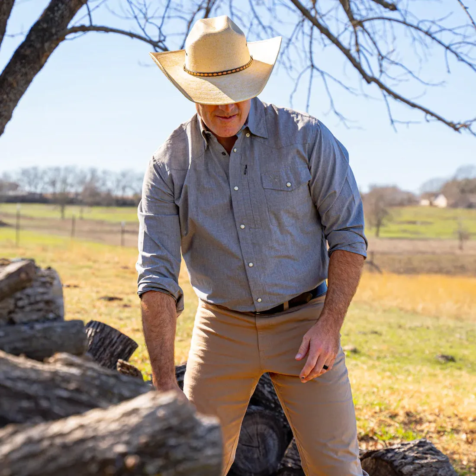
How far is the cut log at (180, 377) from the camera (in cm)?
420.3
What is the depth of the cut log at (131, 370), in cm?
381.6
